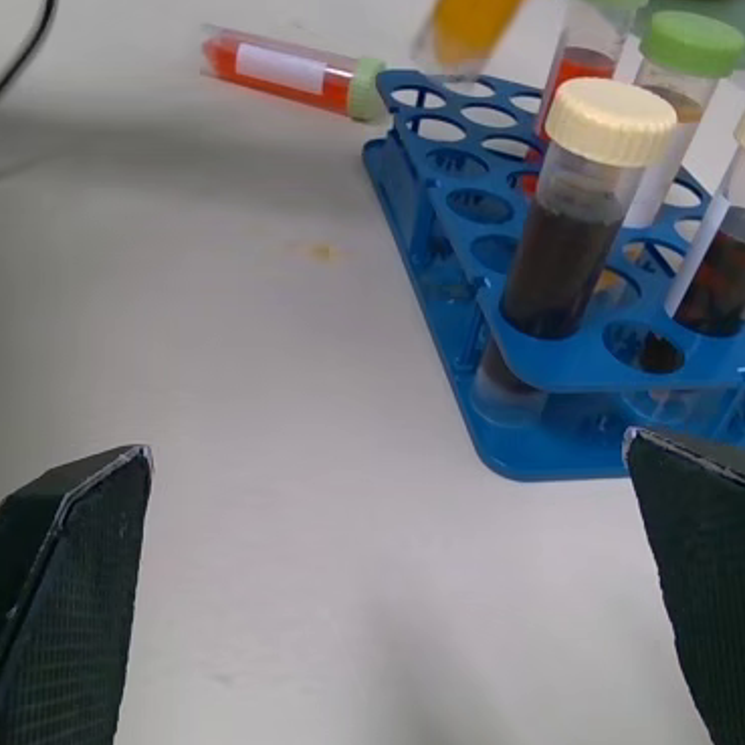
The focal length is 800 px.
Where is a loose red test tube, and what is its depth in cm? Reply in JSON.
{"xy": [285, 69], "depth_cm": 44.8}
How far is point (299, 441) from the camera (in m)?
0.275
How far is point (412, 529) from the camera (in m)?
0.252
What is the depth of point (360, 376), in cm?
30.3
